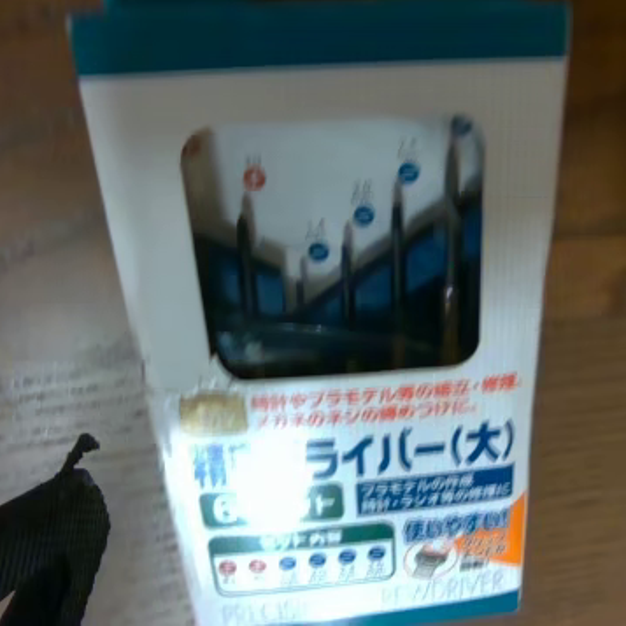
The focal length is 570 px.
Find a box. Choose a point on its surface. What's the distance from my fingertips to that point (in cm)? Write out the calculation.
Where the fingertips would meet: pixel (370, 517), depth ≈ 9.5 cm
Box: pixel (418, 109), depth ≈ 8.8 cm
Ahead = object depth - fingertip depth = 8.8 - 9.5 = -0.7 cm
Right of the fingertips ≈ 0.7 cm
Down from the fingertips ≈ -6.6 cm
Total distance = sqrt(ahead^2 + right^2 + down^2) = sqrt((-0.7)^2 + 0.7^2 + (-6.6)^2) = 6.7 cm
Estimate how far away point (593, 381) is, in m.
0.14
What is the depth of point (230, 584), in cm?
12.0
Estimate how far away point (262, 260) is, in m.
0.11
